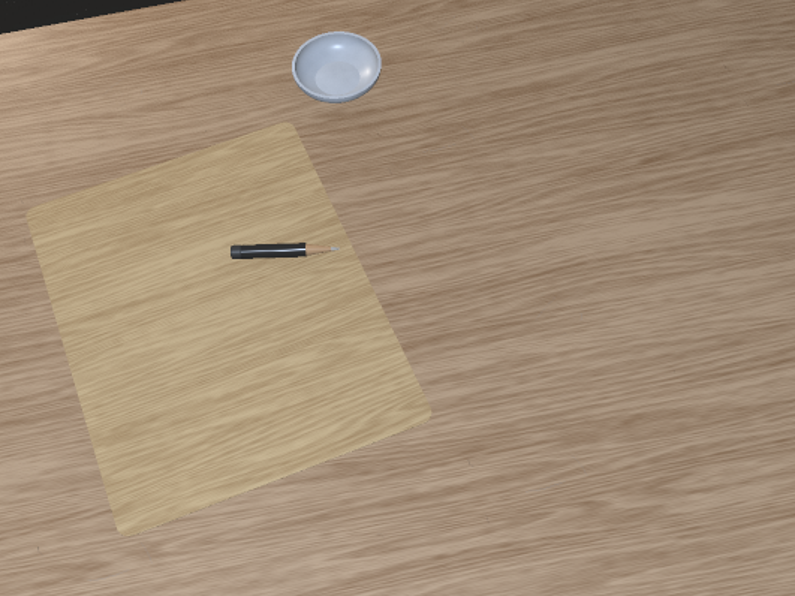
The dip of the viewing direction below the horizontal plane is 59°.
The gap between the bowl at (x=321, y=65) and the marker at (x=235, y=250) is 15.9 centimetres.
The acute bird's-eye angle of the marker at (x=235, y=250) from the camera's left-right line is 2°.
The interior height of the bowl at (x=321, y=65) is 2.0 centimetres.
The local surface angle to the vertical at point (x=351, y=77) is 89°.
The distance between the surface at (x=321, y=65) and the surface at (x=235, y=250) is 23.9 centimetres.
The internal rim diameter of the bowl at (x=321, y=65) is 8.2 centimetres.
